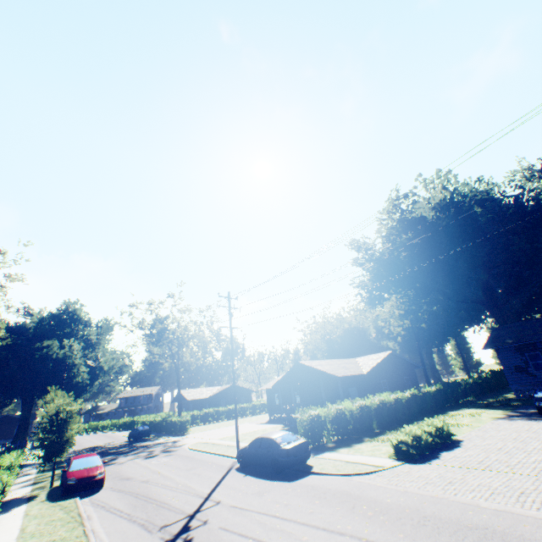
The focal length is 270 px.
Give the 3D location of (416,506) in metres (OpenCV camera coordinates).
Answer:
(4.53, 7.33, 8.45)

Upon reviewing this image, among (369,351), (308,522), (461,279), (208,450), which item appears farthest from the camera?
(369,351)

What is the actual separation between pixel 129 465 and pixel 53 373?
43.0 meters

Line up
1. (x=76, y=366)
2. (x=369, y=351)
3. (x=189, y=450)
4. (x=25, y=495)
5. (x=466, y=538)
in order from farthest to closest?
1. (x=369, y=351)
2. (x=76, y=366)
3. (x=189, y=450)
4. (x=25, y=495)
5. (x=466, y=538)

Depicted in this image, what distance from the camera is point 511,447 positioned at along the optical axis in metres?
13.0

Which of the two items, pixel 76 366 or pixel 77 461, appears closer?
pixel 77 461

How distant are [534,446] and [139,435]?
40.9 meters

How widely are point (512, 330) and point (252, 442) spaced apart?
27877 millimetres

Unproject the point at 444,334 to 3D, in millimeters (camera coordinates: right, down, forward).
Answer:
(43257, 15758, 67688)

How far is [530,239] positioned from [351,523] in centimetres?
4402

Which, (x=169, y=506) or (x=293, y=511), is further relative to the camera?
(x=169, y=506)

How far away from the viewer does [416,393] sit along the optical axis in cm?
2709

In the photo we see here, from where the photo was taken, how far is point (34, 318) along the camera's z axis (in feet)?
182

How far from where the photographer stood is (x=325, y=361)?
33.4 metres

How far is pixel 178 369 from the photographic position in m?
49.8

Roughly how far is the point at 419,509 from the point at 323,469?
5.72 meters

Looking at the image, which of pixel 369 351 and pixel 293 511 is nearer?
pixel 293 511

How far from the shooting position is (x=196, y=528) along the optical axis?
29.4ft

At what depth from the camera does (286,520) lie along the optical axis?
8633 mm

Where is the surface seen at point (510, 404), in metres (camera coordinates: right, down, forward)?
(22.87, 12.75, 25.91)

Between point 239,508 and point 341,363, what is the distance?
2496 centimetres

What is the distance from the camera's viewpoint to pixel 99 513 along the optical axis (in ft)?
37.7

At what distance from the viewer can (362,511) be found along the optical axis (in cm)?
853
